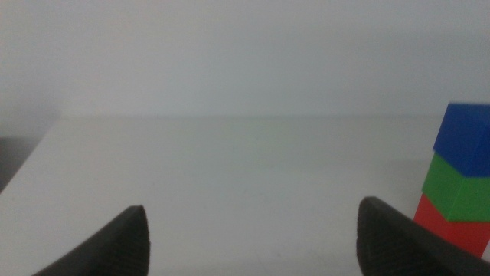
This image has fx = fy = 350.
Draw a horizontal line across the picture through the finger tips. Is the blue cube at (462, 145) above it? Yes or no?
Yes.
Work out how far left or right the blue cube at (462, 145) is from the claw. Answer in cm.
Looks like 18.4 cm to the right.
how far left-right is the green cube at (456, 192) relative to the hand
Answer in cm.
Best guess: 18.3 cm to the right.
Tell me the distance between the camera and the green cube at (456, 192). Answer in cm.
30.7 cm, roughly.
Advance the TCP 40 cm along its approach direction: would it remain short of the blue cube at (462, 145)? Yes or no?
no
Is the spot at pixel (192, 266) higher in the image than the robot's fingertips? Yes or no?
No.
